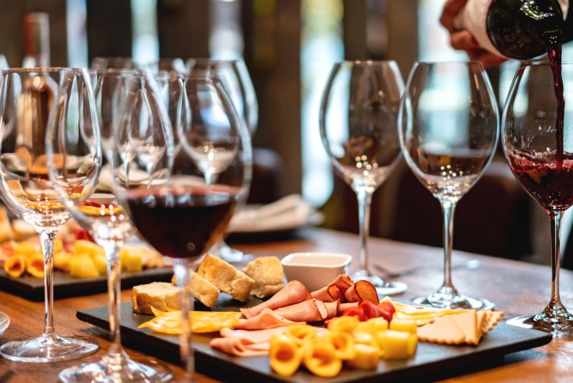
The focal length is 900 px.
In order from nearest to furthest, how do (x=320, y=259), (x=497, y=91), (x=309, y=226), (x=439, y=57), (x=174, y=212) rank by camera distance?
1. (x=174, y=212)
2. (x=320, y=259)
3. (x=309, y=226)
4. (x=497, y=91)
5. (x=439, y=57)

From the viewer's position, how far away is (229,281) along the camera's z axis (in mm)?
1076

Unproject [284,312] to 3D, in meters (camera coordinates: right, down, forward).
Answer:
(0.00, 0.13, 0.96)

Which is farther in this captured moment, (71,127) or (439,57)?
(439,57)

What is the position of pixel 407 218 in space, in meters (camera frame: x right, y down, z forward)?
(0.30, 0.06, 2.18)

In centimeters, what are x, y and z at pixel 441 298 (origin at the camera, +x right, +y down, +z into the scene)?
(20, 14, 117)

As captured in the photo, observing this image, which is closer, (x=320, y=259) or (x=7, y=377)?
(x=7, y=377)

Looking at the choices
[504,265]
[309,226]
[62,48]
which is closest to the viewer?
[504,265]

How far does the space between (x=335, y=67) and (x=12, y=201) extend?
54 cm

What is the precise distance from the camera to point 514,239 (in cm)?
190

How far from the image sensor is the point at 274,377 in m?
0.78

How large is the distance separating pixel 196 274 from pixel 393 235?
4.00ft

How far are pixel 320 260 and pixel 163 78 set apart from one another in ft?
1.31

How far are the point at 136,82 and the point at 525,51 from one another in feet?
2.20

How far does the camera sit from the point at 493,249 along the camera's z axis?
75.4 inches

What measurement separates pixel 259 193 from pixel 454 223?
83 cm

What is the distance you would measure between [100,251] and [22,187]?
1.22 ft

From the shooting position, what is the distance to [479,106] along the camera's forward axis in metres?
1.16

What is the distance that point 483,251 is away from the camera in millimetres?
1950

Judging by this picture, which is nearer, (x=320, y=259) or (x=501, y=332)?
(x=501, y=332)

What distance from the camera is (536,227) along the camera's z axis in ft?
9.59

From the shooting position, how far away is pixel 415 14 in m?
3.32

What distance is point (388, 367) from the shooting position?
81 cm
